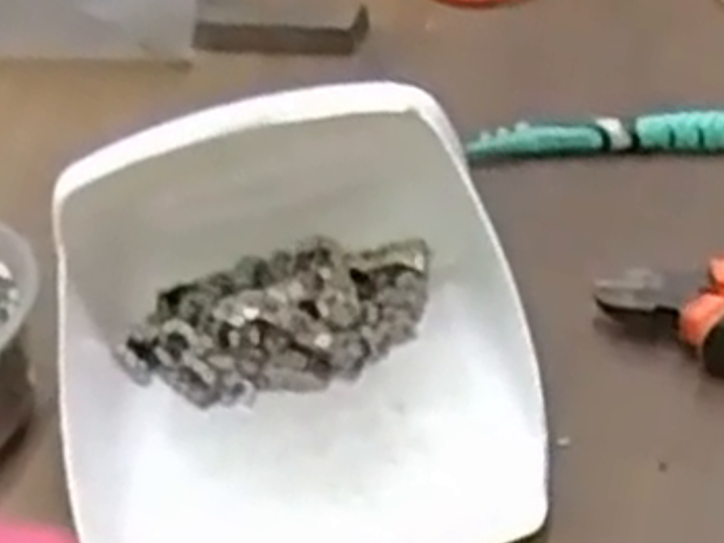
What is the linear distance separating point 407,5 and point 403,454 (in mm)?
304

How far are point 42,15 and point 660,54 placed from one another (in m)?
0.297

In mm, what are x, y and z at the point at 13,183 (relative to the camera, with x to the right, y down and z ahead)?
(-153, -39, 713)

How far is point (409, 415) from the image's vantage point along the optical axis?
21.02 inches

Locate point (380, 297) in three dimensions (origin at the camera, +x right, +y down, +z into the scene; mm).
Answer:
(7, 10, 574)

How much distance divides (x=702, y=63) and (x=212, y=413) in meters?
0.289

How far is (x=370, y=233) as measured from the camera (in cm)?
60.5

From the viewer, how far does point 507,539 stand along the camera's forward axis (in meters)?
0.480

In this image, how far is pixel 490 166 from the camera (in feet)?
2.129

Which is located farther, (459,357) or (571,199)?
(571,199)

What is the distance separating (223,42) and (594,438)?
320mm

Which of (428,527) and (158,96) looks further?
(158,96)

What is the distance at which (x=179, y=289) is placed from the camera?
1.959 ft

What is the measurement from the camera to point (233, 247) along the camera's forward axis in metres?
0.603

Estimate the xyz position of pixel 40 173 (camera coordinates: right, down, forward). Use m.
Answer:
(-0.142, -0.043, 0.716)

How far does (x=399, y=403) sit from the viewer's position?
21.27 inches

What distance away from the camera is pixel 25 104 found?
751mm

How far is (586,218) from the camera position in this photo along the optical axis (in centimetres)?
64.6

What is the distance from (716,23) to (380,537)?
12.99 inches

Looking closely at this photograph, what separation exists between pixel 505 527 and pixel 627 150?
0.698ft

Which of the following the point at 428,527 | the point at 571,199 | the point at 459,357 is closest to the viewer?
the point at 428,527

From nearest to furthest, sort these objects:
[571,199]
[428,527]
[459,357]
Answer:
[428,527] < [459,357] < [571,199]
